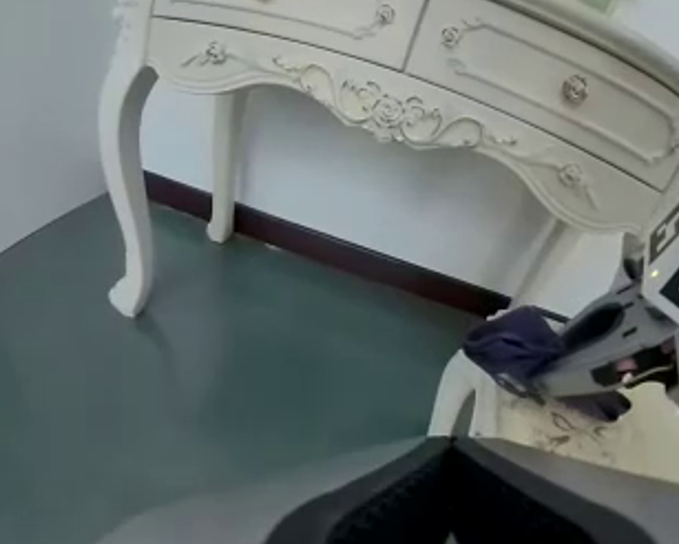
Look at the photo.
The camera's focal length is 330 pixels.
quick check: pixel (361, 237) or the seat at (618, 445) closer to cam?
=> the seat at (618, 445)
Tell which is farther away: pixel (403, 47) or pixel (604, 412).
=> pixel (403, 47)
camera to the cloth at (518, 346) distance pls
=> 23.6 cm
If I'm looking through this camera, how far away is pixel (476, 54)?
=> 33.5 cm
Would you say pixel (520, 211) or pixel (184, 116) is farther from the camera?
=> pixel (184, 116)
Where along the depth axis is pixel (604, 246), counting from the camera?
=> 76.3 cm
